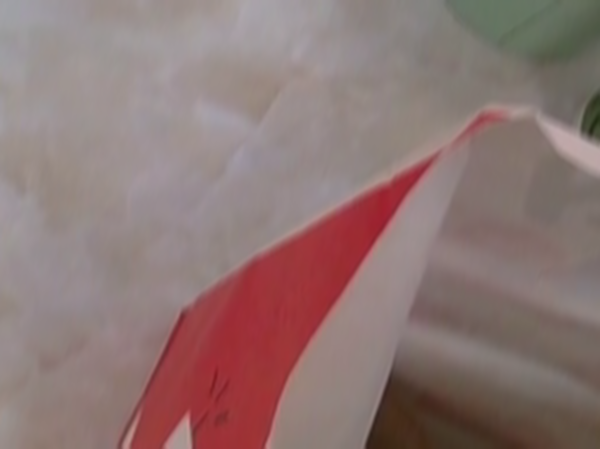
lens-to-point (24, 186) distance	33.1 centimeters
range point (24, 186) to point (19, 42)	5.5 centimeters
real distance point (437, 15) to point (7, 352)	22.3 centimeters
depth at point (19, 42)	33.9 centimeters
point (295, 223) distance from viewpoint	36.0 centimeters
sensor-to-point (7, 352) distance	32.1 centimeters
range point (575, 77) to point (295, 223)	14.7 centimeters
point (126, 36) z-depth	35.1 centimeters
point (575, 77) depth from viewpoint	40.6 centimeters
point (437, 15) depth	39.1 centimeters
